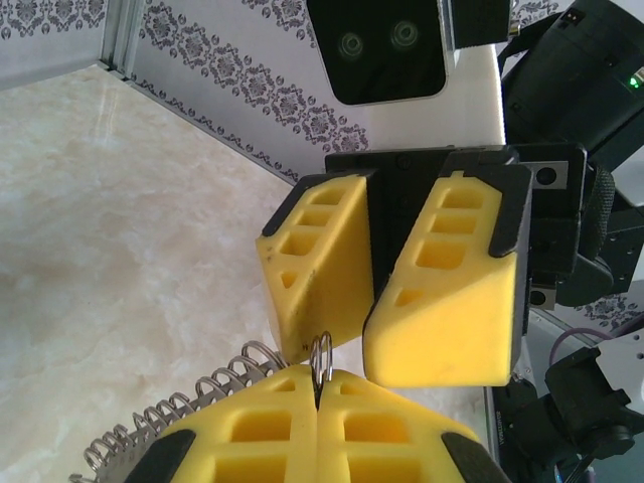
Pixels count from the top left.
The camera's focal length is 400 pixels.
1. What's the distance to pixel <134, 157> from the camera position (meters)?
0.500 m
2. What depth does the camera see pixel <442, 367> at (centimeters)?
8.9 cm
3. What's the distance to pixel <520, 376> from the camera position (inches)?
21.5 in
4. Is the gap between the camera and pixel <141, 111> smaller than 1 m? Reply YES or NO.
YES
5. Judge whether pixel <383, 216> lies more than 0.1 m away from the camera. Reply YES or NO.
YES
